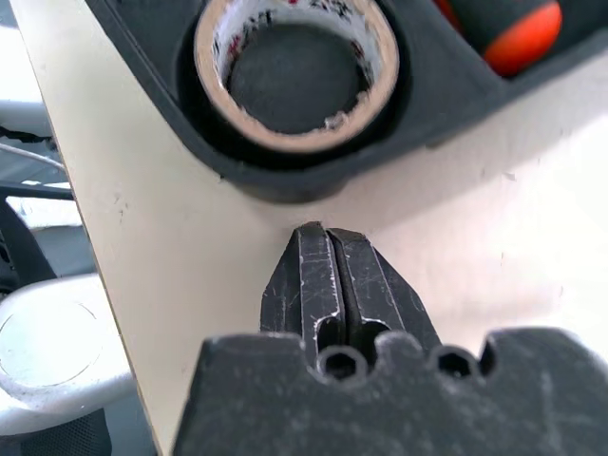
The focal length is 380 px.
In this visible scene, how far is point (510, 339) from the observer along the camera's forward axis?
0.182 feet

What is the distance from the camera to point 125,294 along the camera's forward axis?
0.108 meters

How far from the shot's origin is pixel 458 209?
111 millimetres

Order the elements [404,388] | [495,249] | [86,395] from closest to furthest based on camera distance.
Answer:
[404,388] → [495,249] → [86,395]

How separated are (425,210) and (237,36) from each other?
71mm

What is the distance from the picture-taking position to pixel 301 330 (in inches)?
2.43

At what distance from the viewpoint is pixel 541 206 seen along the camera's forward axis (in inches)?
4.35

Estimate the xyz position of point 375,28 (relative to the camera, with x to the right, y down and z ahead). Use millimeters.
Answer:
(18, -48, 93)

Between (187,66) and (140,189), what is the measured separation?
4.0 centimetres

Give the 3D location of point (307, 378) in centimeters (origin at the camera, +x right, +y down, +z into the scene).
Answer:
(0.1, 2.0, 4.9)

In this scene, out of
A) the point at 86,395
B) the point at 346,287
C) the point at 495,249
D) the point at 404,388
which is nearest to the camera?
the point at 404,388

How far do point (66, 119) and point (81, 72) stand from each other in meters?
0.017

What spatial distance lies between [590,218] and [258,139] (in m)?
0.098

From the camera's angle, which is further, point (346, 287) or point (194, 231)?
point (194, 231)

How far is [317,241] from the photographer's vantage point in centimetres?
9.0

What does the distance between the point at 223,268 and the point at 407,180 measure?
60 millimetres

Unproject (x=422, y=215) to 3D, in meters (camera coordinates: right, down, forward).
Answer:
(0.035, -0.003, 0.111)

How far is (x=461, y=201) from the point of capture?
0.111 meters

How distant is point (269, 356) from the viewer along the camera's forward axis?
0.052m

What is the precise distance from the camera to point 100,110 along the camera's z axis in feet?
0.394

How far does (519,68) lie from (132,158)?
11.2 centimetres

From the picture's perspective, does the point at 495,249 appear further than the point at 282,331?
Yes

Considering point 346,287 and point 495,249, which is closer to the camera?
point 346,287
